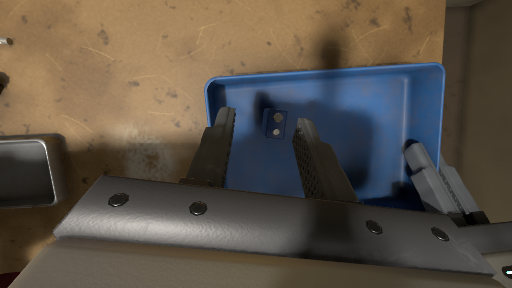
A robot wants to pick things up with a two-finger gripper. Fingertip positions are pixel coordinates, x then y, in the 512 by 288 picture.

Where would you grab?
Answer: [[252, 122], [291, 124]]

